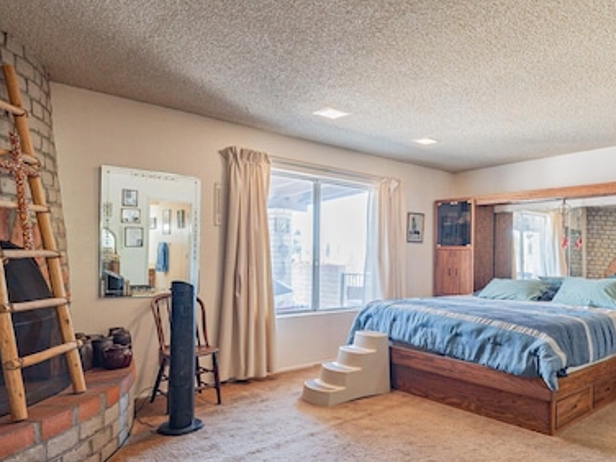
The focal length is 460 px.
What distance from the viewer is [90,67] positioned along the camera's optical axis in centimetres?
355

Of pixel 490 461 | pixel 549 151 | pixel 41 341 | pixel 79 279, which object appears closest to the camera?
pixel 490 461

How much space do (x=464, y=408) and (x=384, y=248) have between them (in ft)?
8.19

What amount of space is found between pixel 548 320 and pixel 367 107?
226 centimetres

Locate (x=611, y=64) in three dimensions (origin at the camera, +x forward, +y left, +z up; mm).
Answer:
(2739, -1968, 1083)

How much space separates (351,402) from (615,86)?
318cm

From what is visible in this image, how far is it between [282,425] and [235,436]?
13.6 inches

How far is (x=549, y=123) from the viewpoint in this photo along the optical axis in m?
3.99

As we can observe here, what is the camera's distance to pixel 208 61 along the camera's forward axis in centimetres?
325

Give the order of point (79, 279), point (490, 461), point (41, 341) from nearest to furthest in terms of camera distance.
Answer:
point (490, 461) → point (41, 341) → point (79, 279)

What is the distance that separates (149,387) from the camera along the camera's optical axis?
414cm

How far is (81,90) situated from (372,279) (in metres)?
3.43

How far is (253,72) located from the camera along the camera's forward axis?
3373 mm

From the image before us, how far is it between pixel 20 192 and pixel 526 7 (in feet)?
9.52

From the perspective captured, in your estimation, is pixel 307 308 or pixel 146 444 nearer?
pixel 146 444

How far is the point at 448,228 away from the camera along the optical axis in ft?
20.3

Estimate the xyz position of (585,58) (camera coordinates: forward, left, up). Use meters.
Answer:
(2.69, -1.75, 1.09)

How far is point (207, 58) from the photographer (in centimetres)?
321

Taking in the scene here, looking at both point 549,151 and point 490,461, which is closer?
point 490,461

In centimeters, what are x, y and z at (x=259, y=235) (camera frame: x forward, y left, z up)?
(465, 43, -5)

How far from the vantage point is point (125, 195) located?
4106 mm

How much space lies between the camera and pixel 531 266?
5.37 meters
